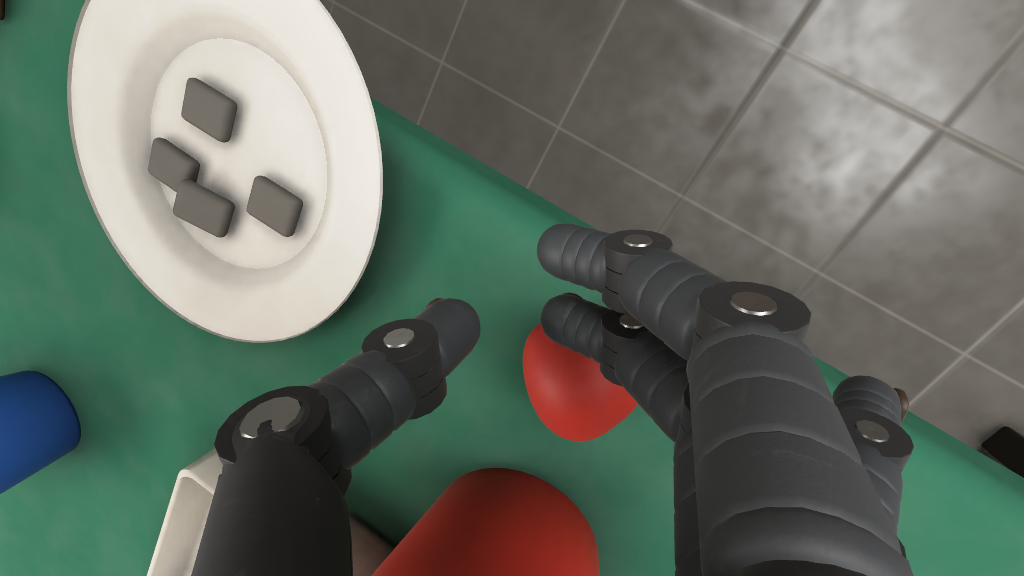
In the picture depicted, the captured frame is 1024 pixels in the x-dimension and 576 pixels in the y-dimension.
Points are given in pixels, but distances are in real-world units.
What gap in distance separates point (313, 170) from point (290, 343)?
0.10 m

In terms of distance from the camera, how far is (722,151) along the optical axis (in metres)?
0.84

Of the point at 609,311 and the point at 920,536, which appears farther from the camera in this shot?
the point at 920,536

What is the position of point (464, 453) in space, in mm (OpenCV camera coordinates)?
(-26, 91, 236)

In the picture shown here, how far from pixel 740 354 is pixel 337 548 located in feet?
0.23

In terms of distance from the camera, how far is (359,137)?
0.19 m

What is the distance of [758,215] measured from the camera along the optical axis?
856 millimetres

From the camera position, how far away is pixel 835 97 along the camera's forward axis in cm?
77.3

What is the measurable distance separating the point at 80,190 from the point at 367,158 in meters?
0.22

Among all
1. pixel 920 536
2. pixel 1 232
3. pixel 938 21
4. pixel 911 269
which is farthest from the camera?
pixel 911 269

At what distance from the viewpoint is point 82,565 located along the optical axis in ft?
1.29

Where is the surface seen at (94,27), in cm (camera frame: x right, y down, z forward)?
(-20.4, -12.8, 21.1)

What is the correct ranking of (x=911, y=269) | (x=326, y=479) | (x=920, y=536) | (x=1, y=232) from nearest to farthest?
(x=326, y=479) → (x=920, y=536) → (x=1, y=232) → (x=911, y=269)

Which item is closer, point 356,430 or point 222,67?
point 356,430

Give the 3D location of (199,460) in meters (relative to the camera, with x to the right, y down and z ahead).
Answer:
(-0.185, 0.102, 0.255)

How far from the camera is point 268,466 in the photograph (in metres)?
0.08

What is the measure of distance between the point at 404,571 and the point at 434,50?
101.9 centimetres

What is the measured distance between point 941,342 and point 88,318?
1235 mm

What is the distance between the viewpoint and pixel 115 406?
31.7cm

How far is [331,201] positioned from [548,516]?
179 mm

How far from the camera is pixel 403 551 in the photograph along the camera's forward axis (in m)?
0.18

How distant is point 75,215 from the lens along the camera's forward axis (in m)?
0.28

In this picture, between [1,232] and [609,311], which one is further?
[1,232]
